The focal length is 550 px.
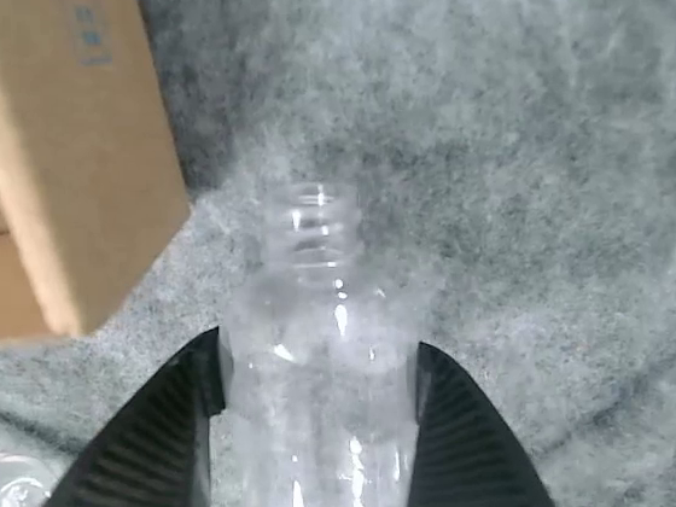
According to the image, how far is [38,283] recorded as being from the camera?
0.07 metres

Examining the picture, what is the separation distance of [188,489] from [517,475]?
0.05 m

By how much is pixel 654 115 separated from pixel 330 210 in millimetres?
70

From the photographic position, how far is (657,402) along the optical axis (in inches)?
5.76

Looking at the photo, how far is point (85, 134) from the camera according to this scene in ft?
0.24

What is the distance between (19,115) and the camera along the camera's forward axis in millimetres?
61

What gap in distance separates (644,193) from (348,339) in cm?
7.2

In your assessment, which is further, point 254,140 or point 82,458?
point 254,140

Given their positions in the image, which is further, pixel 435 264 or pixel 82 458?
pixel 435 264

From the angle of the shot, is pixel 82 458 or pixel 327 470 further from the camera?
pixel 327 470

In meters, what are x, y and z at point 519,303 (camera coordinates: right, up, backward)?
(0.044, -0.012, -0.135)

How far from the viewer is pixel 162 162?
104 millimetres

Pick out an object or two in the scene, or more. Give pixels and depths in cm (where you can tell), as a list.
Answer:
- open clear bottle (320, 400)
- cardboard box (66, 158): 6.9 cm

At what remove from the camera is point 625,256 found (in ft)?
0.42

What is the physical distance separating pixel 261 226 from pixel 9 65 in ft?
0.23

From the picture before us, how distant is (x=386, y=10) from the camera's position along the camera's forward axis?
10.8cm

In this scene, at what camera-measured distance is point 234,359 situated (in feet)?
0.41

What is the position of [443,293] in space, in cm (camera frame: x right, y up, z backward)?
(2.6, -1.0, -13.3)
